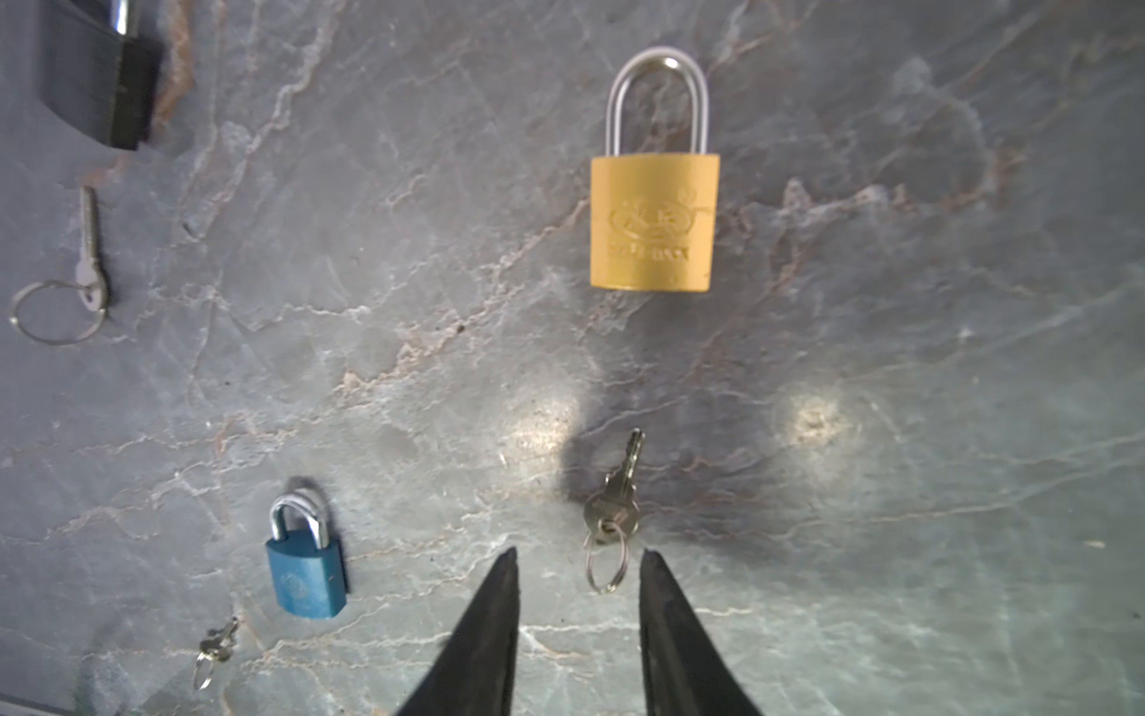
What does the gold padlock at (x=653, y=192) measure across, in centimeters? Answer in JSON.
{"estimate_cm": 2.4}

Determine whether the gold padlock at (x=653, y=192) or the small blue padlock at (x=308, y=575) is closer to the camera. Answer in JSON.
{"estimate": "gold padlock"}

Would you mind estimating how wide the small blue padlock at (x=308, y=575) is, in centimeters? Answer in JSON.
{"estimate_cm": 2.4}

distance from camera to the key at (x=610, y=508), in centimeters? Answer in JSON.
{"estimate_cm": 10.9}

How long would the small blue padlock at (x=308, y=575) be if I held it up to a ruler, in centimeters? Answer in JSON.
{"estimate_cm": 4.3}

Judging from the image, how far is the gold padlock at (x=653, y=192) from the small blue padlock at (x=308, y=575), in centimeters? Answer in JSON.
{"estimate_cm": 15.7}

